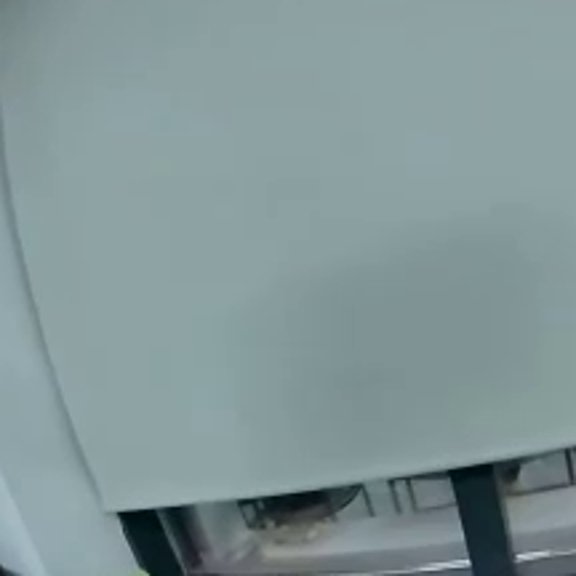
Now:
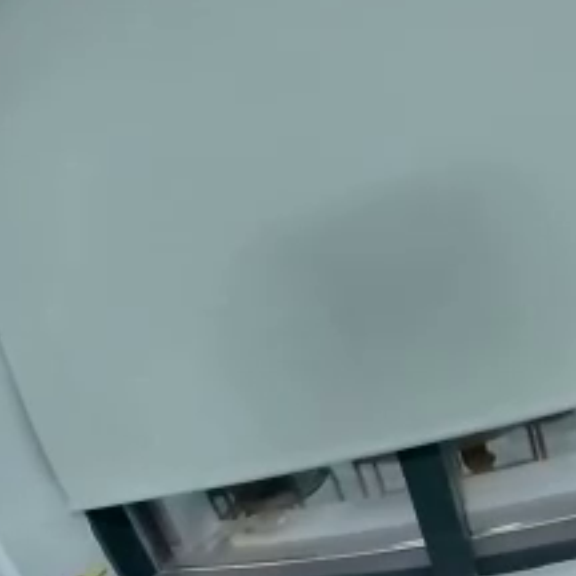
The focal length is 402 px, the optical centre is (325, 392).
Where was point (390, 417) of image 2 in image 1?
[446, 434]
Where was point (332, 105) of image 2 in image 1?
[400, 114]
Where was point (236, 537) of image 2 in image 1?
[266, 547]
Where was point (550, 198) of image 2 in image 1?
out of view
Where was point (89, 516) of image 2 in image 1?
[121, 517]
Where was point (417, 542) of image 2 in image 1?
[461, 563]
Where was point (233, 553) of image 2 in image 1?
[264, 563]
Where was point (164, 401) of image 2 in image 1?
[210, 406]
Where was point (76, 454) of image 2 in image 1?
[114, 456]
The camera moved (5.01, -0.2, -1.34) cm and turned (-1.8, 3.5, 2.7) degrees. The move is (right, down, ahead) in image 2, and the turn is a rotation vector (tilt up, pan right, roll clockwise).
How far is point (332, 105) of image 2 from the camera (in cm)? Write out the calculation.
Match in image 1: (400, 114)
Lens distortion: too large to triangulate
Estimated depth ≈ 52.9 cm
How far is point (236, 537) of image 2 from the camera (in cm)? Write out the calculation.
Match in image 1: (266, 547)
Lens distortion: too large to triangulate
Estimated depth ≈ 121.6 cm
